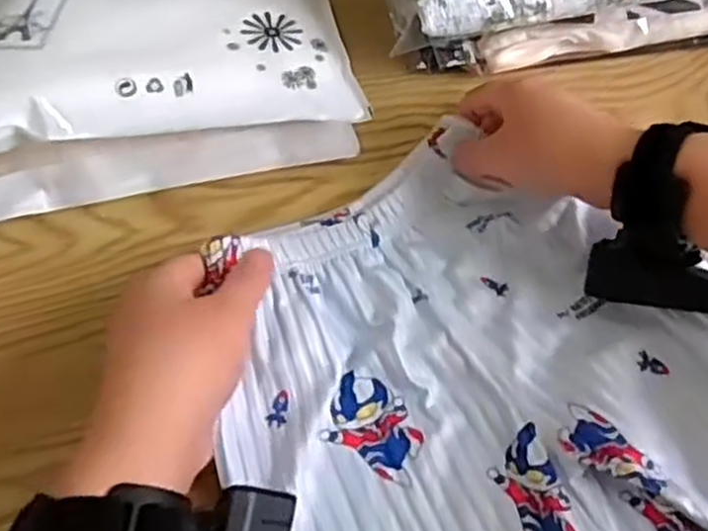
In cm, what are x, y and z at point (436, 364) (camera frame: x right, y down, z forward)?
(4.4, 5.0, 41.6)

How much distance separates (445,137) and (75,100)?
0.659 feet

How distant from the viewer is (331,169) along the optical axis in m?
0.492

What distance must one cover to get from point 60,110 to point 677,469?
1.199 ft

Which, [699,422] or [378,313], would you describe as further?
[378,313]

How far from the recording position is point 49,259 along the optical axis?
49.0 cm

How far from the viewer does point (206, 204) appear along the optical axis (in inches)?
19.57

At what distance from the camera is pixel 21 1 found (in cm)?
47.7

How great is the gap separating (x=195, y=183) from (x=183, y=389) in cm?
18.9

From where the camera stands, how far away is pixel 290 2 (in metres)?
0.506

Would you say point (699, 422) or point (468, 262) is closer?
point (699, 422)

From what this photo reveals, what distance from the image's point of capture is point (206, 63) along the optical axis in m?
0.462

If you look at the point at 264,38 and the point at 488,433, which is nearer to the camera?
the point at 488,433

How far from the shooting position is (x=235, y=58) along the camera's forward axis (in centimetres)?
46.7

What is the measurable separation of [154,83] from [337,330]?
0.557ft

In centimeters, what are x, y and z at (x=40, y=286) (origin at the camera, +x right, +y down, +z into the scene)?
(-16.9, 0.7, 48.2)

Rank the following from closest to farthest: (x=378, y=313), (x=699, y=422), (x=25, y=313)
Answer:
(x=699, y=422) → (x=378, y=313) → (x=25, y=313)

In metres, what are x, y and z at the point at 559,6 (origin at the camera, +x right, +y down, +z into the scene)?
(0.118, -0.150, 0.426)

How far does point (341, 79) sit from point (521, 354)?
0.198 m

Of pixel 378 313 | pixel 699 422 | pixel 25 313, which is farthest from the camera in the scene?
pixel 25 313

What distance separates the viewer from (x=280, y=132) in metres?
0.487

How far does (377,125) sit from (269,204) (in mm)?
85

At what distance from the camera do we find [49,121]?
1.453 feet
